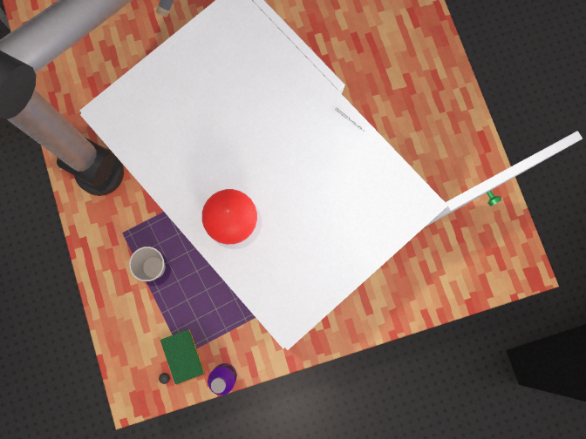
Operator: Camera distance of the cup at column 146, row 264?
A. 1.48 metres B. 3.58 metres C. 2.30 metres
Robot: A. 1.48 metres
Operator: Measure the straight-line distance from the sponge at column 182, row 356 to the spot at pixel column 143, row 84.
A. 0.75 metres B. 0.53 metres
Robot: A. 0.75 metres
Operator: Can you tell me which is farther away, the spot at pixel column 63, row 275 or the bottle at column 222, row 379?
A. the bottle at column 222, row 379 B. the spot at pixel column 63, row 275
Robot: B. the spot at pixel column 63, row 275
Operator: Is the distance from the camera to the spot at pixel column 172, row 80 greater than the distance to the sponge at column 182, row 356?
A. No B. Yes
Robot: A. No
